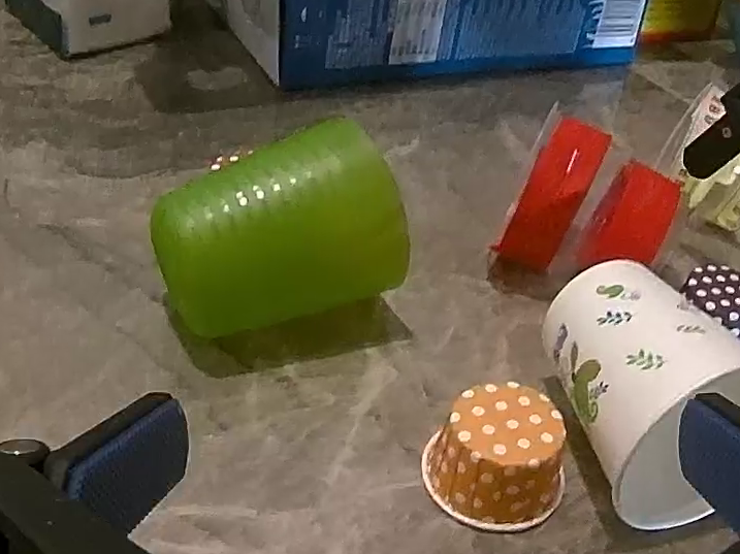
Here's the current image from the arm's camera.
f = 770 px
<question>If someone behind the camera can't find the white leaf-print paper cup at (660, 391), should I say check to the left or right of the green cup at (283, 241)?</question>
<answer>right</answer>
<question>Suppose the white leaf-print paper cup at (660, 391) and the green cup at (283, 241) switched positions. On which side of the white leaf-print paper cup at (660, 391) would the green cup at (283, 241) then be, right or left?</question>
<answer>right</answer>
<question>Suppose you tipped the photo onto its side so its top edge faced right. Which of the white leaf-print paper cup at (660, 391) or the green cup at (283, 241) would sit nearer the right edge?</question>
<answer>the green cup</answer>
